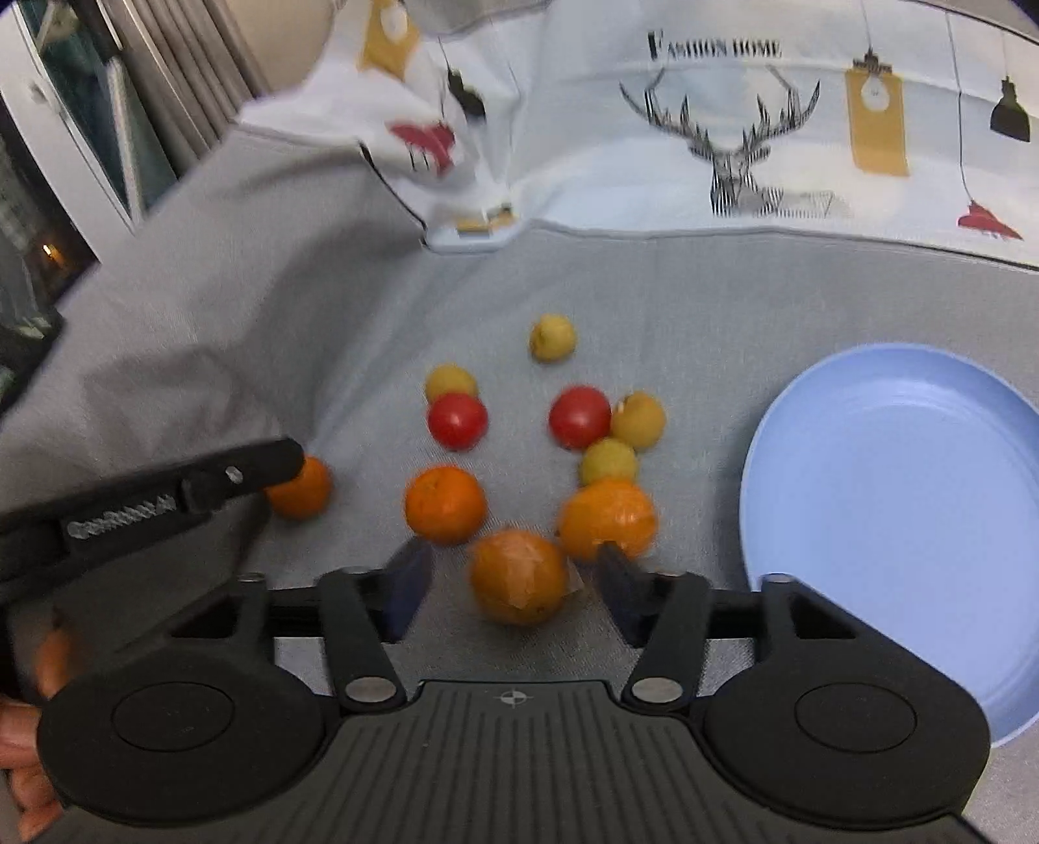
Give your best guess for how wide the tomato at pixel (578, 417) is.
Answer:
1.2 inches
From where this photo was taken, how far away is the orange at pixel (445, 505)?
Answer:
8.5 inches
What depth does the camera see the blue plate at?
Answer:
7.1 inches
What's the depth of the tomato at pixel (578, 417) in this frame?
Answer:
9.1 inches
